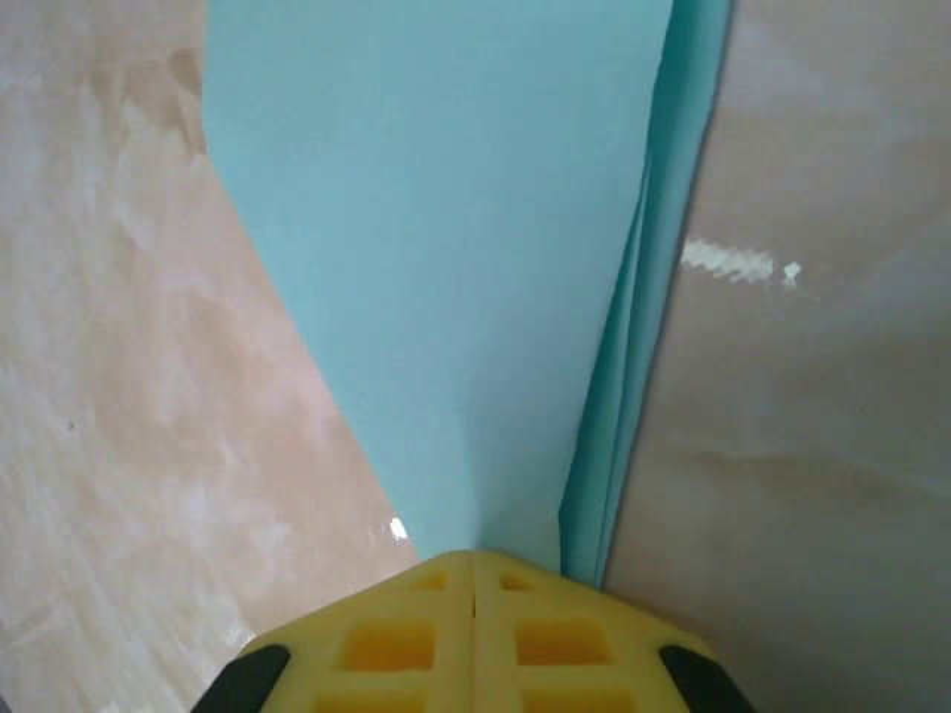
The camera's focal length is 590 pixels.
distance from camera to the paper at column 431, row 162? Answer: Roughly 8 cm.
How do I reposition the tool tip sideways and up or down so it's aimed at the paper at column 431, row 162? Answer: Left 1 cm; up 6 cm.
